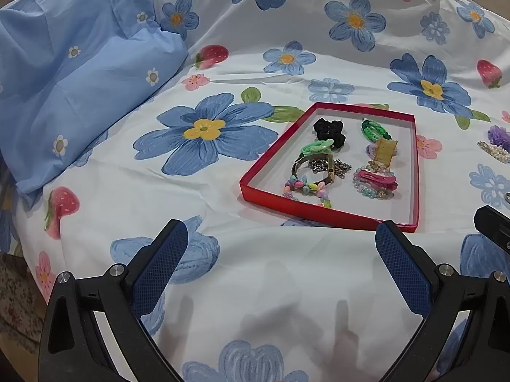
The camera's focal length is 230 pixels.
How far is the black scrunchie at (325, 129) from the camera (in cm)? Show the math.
Real size ≈ 5.1 cm
Opposite edges: (315, 131), (344, 135)
Apparent size = √((344 − 315)² + (135 − 131)²) = 29 px
Distance = focal length × real size ÷ apparent size = 230 × 5.1 ÷ 29 = 40.4 cm
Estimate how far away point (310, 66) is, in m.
0.571
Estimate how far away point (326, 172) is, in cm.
31.9
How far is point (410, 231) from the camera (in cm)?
18.8
